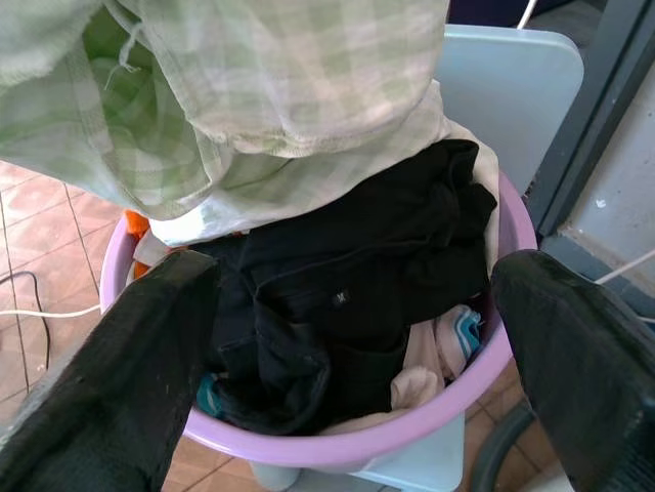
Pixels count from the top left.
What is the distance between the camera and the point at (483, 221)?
about 30.9 centimetres
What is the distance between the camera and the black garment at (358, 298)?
about 26.5 centimetres
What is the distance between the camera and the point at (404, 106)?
about 17.3 centimetres
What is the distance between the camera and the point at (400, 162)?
about 27.8 centimetres
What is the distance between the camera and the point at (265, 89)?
about 15.9 centimetres
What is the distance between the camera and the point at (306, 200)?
about 25.5 centimetres
